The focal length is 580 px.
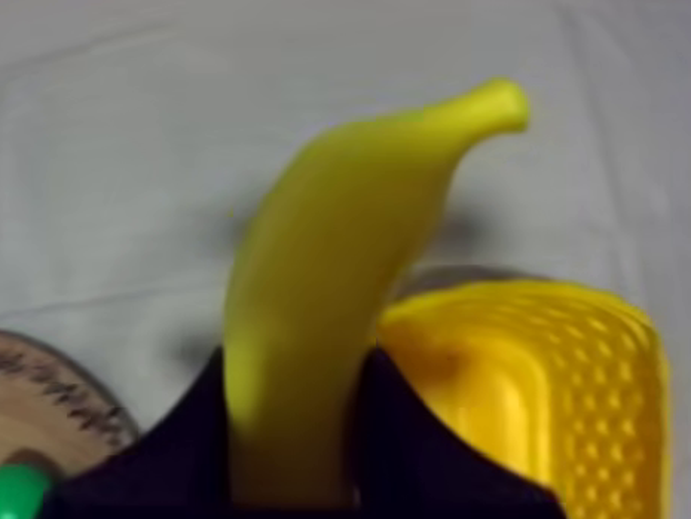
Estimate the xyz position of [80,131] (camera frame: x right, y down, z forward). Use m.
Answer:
(-0.191, -0.093, 0.382)

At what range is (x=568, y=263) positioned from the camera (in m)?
0.360

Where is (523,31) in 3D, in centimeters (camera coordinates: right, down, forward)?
(13.4, -16.9, 39.3)

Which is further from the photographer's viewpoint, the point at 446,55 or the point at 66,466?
the point at 446,55

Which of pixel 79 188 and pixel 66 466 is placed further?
pixel 79 188

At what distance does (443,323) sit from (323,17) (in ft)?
0.777

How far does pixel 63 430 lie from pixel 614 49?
1.582 ft

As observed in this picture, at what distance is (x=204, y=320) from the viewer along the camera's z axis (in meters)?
0.356

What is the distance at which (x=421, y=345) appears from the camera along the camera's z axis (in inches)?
13.53

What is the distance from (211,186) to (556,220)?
229 mm

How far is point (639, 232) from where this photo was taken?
14.33 inches

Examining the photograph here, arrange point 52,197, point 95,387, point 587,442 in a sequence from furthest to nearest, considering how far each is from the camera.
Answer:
point 52,197 → point 95,387 → point 587,442

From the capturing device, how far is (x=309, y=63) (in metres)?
0.388

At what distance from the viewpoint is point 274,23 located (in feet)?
1.296

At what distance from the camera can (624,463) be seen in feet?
0.891

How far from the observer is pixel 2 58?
393 millimetres

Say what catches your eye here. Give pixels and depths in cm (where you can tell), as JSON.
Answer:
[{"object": "yellow banana", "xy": [326, 292]}, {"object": "yellow basket", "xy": [547, 397], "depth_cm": 34.0}]

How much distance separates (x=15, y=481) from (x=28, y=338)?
0.340 feet
